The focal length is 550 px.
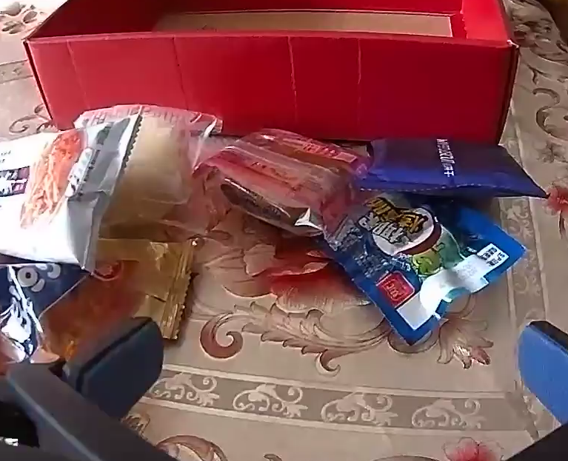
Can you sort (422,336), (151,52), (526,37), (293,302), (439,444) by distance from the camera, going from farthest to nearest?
1. (526,37)
2. (151,52)
3. (293,302)
4. (422,336)
5. (439,444)

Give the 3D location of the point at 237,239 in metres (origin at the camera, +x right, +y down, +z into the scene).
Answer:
(-0.023, 0.004, 0.271)

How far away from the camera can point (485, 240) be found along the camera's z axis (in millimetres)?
237

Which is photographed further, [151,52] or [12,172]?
[151,52]

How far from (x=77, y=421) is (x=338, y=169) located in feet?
0.655

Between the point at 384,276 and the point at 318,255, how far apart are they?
0.038 metres

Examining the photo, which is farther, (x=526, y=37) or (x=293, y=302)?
(x=526, y=37)

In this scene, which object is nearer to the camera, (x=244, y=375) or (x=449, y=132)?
(x=244, y=375)

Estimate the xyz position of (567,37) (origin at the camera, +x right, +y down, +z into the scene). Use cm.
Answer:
(30.9, -21.1, 52.3)

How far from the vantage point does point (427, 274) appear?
0.231 meters

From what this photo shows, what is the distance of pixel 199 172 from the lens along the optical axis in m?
0.256

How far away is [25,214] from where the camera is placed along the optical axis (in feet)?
0.715

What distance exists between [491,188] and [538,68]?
189 millimetres

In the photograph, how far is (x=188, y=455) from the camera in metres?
0.201

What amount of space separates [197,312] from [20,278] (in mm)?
82

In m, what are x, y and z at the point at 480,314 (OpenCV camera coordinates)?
(0.086, 0.038, 0.231)

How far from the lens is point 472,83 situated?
265 mm

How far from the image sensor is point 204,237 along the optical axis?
0.895ft

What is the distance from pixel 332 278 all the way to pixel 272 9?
27.8 cm

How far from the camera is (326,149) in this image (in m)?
0.273

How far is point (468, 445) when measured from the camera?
0.194 meters

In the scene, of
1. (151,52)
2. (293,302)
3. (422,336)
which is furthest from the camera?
(151,52)

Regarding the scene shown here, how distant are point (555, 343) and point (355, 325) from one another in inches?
5.30
